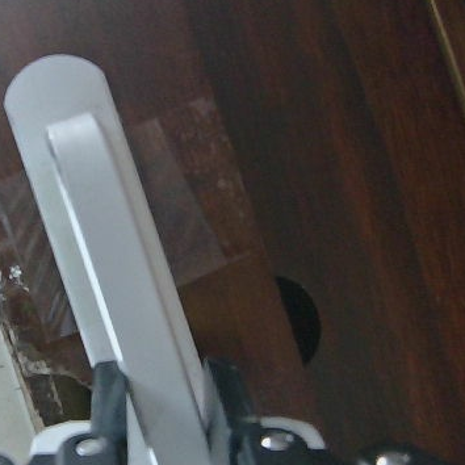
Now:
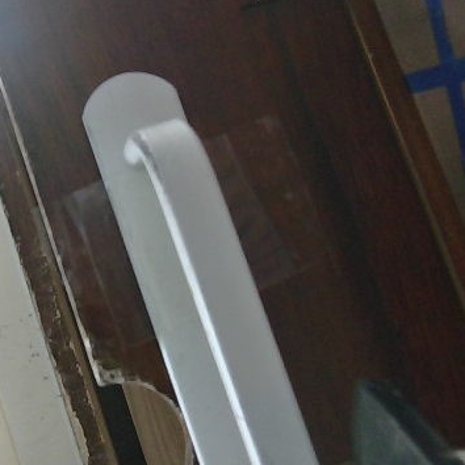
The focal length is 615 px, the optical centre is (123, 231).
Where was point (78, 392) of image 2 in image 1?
[41, 384]
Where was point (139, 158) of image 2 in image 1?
moved
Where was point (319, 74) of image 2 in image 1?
out of view
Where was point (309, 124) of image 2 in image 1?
[338, 43]
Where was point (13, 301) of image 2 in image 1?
out of view
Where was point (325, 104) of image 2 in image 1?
[359, 17]
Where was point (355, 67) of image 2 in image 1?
out of view
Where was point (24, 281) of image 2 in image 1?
out of view
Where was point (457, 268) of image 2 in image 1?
out of view
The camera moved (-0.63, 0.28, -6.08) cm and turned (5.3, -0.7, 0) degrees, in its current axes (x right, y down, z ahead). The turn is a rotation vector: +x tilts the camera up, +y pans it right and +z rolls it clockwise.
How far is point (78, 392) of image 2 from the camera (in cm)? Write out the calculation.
In image 1: (41, 384)
Lens distortion: small
Corrected for the turn = (41, 384) rotated by (-5.3, 0.7, 0) degrees = (46, 446)
Parallax in y = 446 - 392 = 54 px
Pixels from centre = 446 - 231 = 215 px
Depth = (focal length × move down - pixels from centre × move ahead) / parallax = (615 × 0.28 - 215 × (-6.08)) / 54 = (172.2 - (-1307.2)) / 54 = 1479.4 / 54 = 27.4 cm
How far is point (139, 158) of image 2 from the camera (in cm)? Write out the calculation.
In image 1: it moved, so can't triangulate
Depth ≈ 16.3 cm
